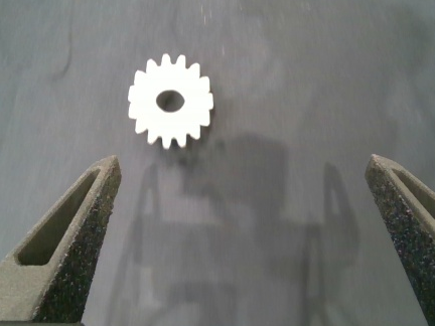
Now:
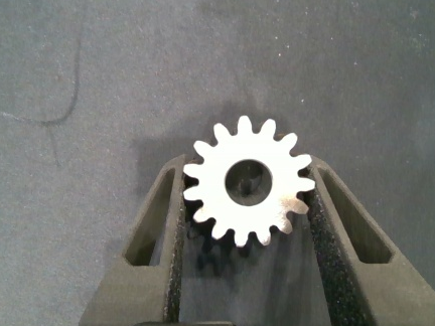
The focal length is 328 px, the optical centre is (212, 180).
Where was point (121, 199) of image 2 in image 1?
[102, 128]
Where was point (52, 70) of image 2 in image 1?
[54, 42]
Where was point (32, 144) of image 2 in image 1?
[42, 92]
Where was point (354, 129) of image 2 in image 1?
[260, 70]
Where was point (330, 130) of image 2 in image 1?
[243, 72]
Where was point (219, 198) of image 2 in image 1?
[157, 110]
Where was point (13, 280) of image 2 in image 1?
[31, 188]
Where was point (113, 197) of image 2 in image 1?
[97, 127]
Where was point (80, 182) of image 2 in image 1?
[74, 117]
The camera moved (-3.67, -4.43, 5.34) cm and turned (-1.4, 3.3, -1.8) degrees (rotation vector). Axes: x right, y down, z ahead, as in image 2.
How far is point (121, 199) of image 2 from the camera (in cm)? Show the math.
In image 1: (102, 128)
Lens distortion: small
With the camera's turn undone = (102, 128) rotated by (1.4, -3.3, 1.8) degrees = (82, 115)
Disparity in y = 115 - 199 = -84 px
Pixels from centre = 115 - 180 = -65 px
Depth = (focal length * move down - pixels from centre * move ahead) / disparity = (328 * (-4.43) - (-65) * 5.34) / (-84) = (-1453.04 - (-347.1)) / (-84) = -1105.94 / (-84) = 13.2 cm
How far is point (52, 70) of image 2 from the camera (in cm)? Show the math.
In image 1: (54, 42)
Lens distortion: small
With the camera's turn undone = (54, 42) rotated by (1.4, -3.3, 1.8) degrees = (33, 23)
Disparity in y = 23 - 70 = -47 px
Pixels from centre = 23 - 180 = -157 px
Depth = (focal length * move down - pixels from centre * move ahead) / disparity = (328 * (-4.43) - (-157) * 5.34) / (-47) = (-1453.04 - (-838.38)) / (-47) = -614.66 / (-47) = 13.1 cm
